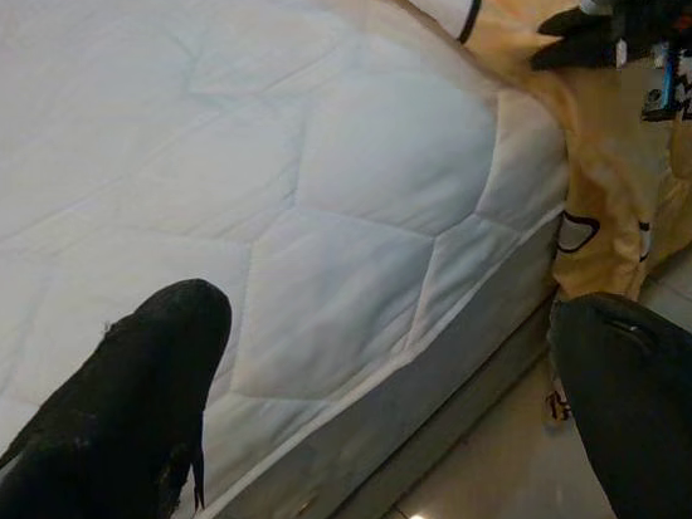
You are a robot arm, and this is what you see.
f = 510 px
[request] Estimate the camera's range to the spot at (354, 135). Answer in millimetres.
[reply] 319 mm
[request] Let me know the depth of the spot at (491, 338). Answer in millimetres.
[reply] 483 mm
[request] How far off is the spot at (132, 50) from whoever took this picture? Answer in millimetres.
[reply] 392 mm
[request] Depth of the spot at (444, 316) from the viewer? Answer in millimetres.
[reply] 347 mm
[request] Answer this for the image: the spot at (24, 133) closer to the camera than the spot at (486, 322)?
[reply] yep
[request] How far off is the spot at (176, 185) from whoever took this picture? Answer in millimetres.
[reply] 319 mm
